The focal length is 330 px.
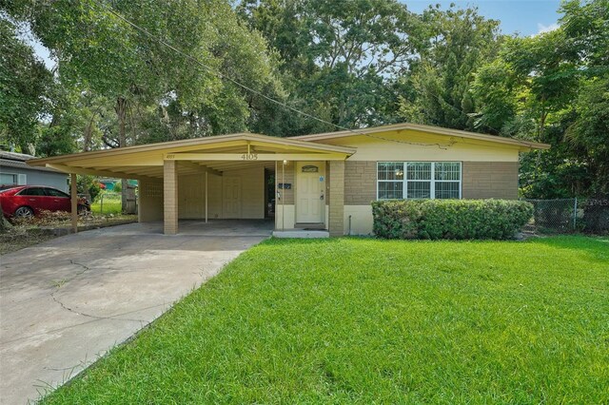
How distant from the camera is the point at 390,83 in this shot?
24.9m

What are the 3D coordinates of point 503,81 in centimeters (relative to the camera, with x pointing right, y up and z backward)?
(793, 482, -1299)

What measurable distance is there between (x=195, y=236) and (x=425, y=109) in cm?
1526

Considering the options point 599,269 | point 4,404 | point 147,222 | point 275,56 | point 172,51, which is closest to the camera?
point 4,404

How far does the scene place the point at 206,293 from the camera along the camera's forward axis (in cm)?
452

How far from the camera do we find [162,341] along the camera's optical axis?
3.15 metres

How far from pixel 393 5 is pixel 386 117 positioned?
772 cm

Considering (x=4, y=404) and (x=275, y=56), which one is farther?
(x=275, y=56)

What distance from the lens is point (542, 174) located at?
12.1m

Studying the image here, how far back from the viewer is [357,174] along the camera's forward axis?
10.5 m

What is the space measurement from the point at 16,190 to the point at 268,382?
49.1 feet

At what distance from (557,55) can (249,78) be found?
1264 centimetres

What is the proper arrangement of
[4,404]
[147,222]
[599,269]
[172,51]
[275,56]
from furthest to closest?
[275,56] → [147,222] → [172,51] → [599,269] → [4,404]

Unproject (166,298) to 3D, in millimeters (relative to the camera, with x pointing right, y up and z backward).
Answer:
(-1890, -1319, -4461)

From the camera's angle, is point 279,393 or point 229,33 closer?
point 279,393

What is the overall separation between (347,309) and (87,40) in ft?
26.8

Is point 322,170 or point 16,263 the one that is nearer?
point 16,263

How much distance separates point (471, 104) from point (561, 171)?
21.8 ft

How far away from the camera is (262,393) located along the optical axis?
2414 mm

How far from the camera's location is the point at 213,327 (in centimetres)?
340

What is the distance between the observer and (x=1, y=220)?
33.2 feet

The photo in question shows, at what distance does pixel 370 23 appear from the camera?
23750 mm

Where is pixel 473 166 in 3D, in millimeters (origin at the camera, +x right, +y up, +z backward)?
(5420, 1145, -10484)
